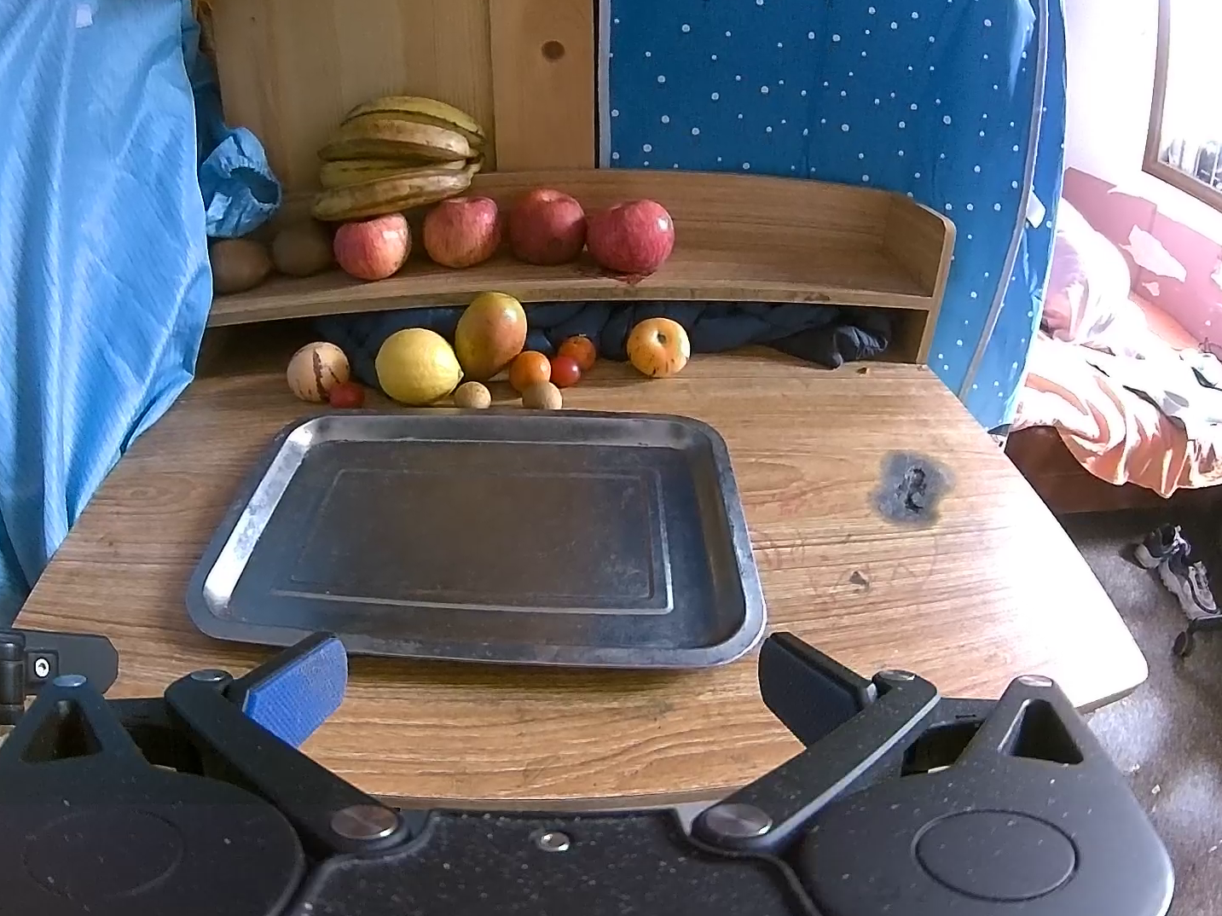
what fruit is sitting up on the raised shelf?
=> bananas, red apples, two brownish oval fruits
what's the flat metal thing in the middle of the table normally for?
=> holding or serving food
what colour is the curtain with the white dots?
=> The dotted curtain is blue.
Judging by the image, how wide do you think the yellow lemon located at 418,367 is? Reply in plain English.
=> To grasp the yellow lemon located at 418,367, the gripper must open about 2.3in.
